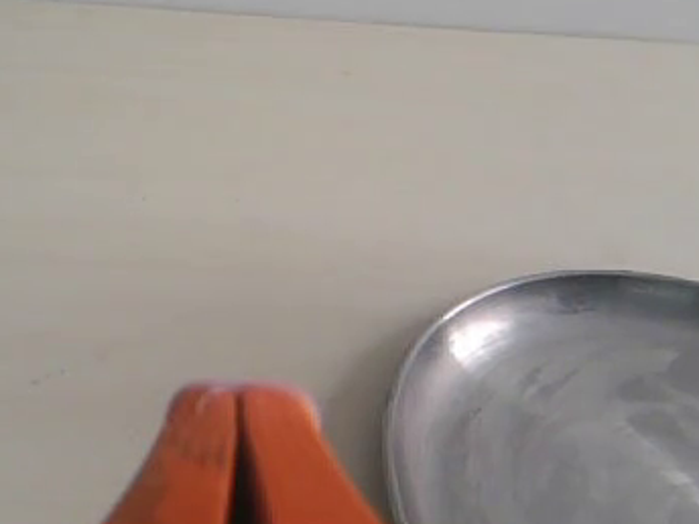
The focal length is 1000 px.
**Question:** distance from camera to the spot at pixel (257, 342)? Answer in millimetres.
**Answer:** It's 406 millimetres away.

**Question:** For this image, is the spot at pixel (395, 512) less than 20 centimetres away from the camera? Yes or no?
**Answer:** no

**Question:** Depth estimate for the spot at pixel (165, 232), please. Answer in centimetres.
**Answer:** The camera is 45.5 centimetres from the spot at pixel (165, 232).

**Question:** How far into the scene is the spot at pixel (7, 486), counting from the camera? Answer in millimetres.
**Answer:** I'd say 327 millimetres.

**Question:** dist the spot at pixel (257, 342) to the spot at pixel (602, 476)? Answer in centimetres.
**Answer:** The distance is about 13.7 centimetres.

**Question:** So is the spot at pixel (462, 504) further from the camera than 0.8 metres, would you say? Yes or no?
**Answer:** no

